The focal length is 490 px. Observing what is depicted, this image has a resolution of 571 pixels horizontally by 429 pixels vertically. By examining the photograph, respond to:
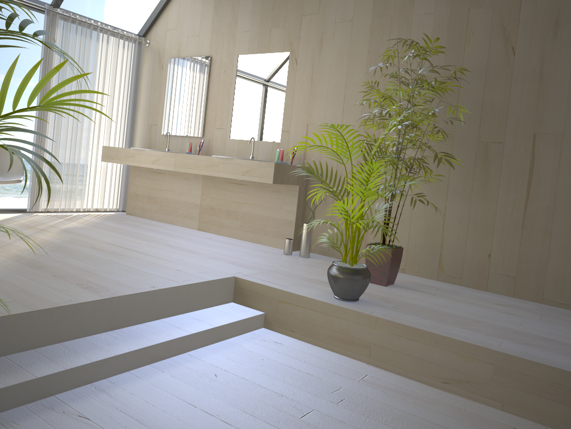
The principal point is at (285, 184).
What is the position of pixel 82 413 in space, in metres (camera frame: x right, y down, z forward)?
(-0.77, 0.86, 1.86)

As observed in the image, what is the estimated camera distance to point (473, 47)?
12.2ft

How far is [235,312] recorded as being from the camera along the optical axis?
301 centimetres

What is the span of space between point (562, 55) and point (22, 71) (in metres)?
14.3

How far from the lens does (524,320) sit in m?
2.88

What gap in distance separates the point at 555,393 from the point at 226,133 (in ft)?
12.4

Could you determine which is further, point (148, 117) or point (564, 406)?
point (148, 117)

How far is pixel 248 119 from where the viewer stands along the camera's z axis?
4981 mm

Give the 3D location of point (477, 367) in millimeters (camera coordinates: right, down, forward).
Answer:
(907, 863, 2331)

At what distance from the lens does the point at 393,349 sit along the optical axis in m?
2.57

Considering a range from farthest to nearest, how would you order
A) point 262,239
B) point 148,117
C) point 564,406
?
point 148,117 > point 262,239 > point 564,406

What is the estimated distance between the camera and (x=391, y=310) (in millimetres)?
2798

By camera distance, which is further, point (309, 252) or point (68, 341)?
point (309, 252)

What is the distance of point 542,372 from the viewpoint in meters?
2.17

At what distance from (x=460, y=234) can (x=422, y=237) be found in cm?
29

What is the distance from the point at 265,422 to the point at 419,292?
1.71m

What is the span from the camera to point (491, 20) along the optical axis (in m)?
3.65

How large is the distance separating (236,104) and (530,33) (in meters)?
2.76

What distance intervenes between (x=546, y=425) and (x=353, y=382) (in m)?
0.85

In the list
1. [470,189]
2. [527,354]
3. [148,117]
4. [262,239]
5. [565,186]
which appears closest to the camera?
[527,354]

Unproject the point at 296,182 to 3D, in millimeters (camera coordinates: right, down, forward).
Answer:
(97, -17, 4386)

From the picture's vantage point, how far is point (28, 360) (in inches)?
80.5

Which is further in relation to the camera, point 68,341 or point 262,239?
point 262,239
